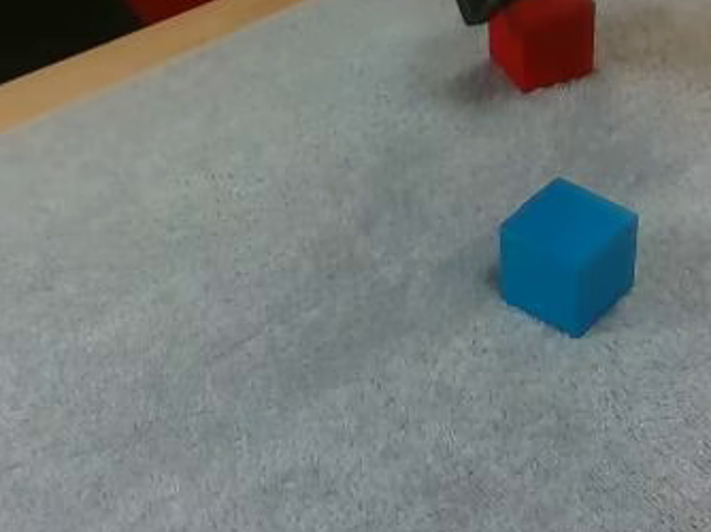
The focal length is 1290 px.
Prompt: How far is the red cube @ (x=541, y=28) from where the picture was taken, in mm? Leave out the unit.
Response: 588

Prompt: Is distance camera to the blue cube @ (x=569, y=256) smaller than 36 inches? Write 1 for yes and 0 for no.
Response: 1

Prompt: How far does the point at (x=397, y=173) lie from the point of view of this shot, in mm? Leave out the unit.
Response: 577

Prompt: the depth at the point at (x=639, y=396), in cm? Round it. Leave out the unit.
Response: 47

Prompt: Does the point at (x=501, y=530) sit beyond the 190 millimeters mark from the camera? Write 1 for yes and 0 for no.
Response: 1

